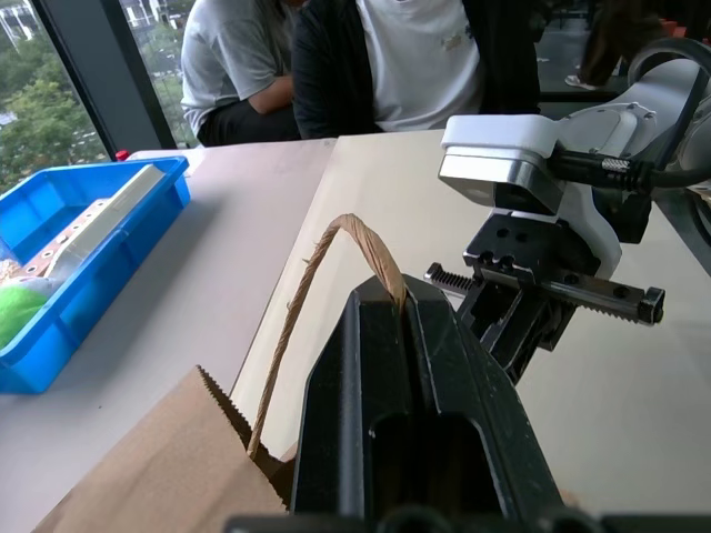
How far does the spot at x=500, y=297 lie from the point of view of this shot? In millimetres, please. 202 millimetres
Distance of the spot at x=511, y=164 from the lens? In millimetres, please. 164 millimetres
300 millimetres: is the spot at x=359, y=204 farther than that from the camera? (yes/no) Yes
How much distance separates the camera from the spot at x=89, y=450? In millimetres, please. 322 millimetres
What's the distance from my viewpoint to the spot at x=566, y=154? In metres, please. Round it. 0.17 metres
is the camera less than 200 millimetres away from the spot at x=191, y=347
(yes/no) No
